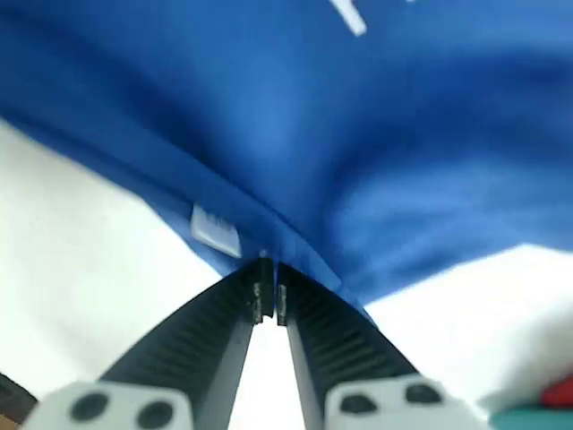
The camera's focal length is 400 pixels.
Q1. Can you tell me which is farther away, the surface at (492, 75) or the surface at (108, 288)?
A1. The surface at (108, 288)

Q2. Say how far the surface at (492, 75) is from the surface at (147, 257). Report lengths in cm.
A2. 14.7cm

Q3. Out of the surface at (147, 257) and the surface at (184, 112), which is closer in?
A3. The surface at (184, 112)

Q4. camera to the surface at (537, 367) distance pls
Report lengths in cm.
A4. 19.0cm

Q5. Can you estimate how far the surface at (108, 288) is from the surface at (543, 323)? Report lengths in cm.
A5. 19.5cm

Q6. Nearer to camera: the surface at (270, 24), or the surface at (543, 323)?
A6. The surface at (270, 24)

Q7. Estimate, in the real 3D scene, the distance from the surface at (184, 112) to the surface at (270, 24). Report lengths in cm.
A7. 4.0cm

